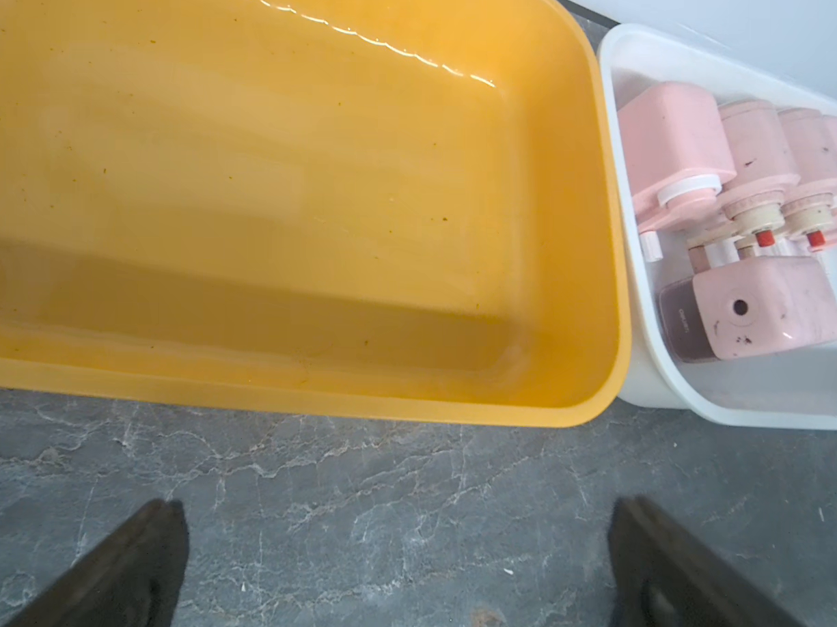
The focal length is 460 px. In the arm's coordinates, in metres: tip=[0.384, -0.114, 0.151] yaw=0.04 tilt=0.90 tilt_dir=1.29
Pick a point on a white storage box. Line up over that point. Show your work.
White storage box: at (809, 419)
Where the gripper would land: (284, 476)
Offset right in the picture ≈ 0.279 m
Offset up in the picture ≈ 0.025 m
Picture right, in the arm's axes = (cos(yaw), sin(yaw)) = (cos(0.04), sin(0.04)) = (0.999, 0.040)
Picture up, in the arm's axes = (-sin(yaw), cos(yaw)) = (-0.040, 0.999)
Move = offset right · picture right + offset up · picture up = 0.279 · (0.999, 0.040) + 0.025 · (-0.040, 0.999) = (0.278, 0.036) m
Target = tip + move = (0.384, -0.114) + (0.278, 0.036) = (0.662, -0.078) m
Distance to move = √(0.278² + 0.036²) = 0.280 m
Lined up before the move (within 0.02 m)? 0.280 ≥ 0.02, so no
